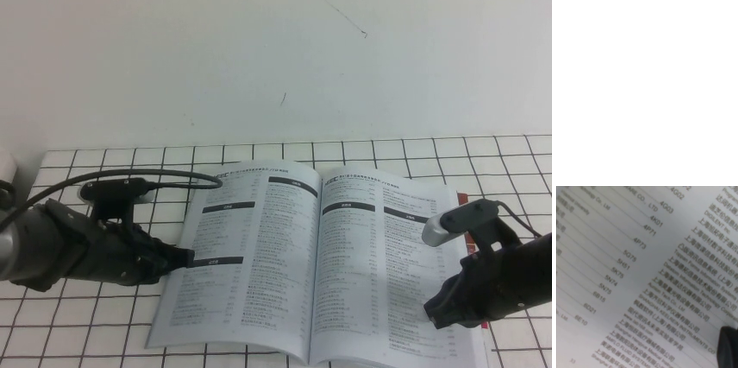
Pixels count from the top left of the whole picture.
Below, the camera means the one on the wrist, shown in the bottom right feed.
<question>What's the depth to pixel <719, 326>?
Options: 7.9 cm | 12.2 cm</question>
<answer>12.2 cm</answer>
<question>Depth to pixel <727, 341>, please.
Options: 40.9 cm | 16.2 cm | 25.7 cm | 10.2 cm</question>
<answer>10.2 cm</answer>
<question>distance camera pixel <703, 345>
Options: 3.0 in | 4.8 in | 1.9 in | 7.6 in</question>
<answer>4.8 in</answer>
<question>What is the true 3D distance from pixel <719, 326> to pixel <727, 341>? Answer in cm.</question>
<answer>2.0 cm</answer>
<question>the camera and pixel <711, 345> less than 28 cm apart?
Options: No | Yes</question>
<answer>Yes</answer>
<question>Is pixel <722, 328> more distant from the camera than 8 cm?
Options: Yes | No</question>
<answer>Yes</answer>
